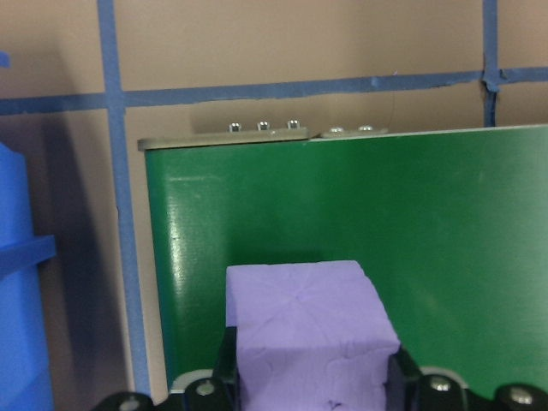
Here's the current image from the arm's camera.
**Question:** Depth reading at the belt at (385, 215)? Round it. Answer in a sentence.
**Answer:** That's 20 centimeters.

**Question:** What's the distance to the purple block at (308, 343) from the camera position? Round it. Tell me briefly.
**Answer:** 13 centimeters, roughly.

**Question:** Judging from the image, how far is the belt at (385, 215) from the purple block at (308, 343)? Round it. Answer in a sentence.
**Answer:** That's roughly 9 centimeters.

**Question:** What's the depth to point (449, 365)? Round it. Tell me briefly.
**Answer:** About 20 centimeters.

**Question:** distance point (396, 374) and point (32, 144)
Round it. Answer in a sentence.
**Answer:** They're about 24 centimeters apart.

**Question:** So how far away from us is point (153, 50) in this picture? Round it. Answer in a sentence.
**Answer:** The camera is 24 centimeters from point (153, 50).

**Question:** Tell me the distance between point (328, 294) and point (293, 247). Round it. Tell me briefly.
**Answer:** Somewhere around 4 centimeters.

